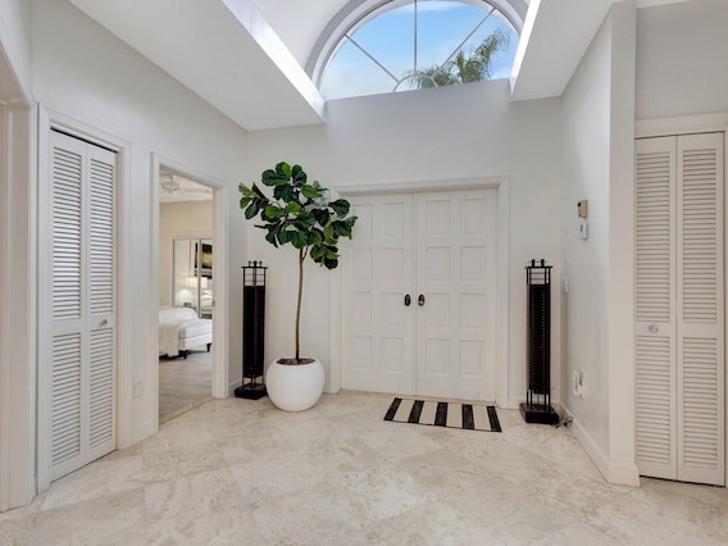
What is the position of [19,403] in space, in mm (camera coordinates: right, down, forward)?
(-1797, 679, 2029)

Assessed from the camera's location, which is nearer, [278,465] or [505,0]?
[278,465]

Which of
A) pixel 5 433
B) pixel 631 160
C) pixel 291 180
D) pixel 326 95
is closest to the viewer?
pixel 5 433

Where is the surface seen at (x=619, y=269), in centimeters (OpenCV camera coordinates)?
(151, -2, 238)

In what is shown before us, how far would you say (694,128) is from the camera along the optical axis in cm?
237

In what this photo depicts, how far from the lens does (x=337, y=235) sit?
3.62 meters

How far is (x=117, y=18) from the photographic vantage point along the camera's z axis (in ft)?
8.01

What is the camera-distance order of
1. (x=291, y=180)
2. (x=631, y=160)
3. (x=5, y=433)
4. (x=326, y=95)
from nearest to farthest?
(x=5, y=433) < (x=631, y=160) < (x=291, y=180) < (x=326, y=95)

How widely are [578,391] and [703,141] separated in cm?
176

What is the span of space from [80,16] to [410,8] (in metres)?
2.97

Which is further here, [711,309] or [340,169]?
[340,169]

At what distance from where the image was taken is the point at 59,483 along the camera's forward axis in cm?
223

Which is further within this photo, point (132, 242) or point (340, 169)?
point (340, 169)

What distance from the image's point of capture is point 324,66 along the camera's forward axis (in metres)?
4.24

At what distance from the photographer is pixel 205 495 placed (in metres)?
2.15

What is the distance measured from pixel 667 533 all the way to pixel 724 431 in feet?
2.75

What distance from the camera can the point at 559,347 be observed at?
3389mm

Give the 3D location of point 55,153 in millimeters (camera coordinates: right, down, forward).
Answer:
(-1794, -697, 2265)

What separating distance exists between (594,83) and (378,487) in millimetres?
2904

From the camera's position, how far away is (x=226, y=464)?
2.49m

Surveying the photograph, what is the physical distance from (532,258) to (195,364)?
4.41 meters

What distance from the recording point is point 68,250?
2.35 metres

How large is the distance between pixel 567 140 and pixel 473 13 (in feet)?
5.45
